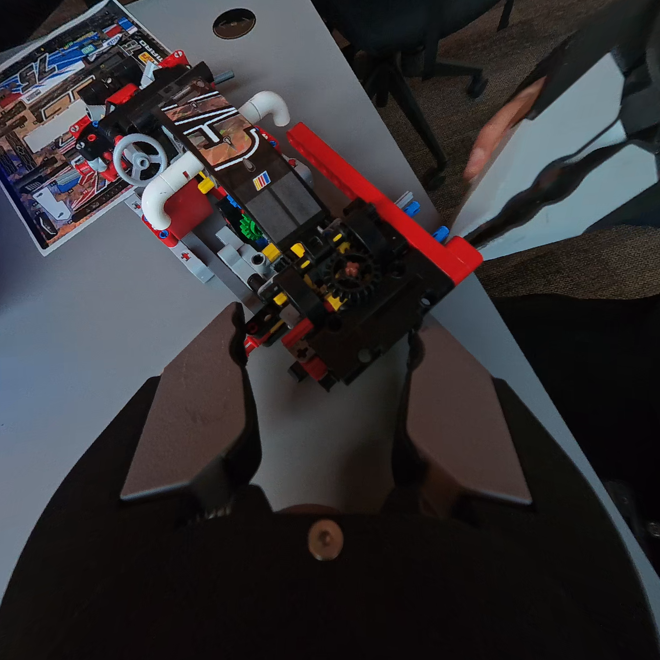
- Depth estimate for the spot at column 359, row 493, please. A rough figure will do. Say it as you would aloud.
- thirteen centimetres
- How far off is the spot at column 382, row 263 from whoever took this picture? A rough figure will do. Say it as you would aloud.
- eleven centimetres
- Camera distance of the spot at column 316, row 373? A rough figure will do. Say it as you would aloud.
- twelve centimetres
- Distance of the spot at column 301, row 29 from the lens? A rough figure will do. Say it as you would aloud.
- twenty-three centimetres
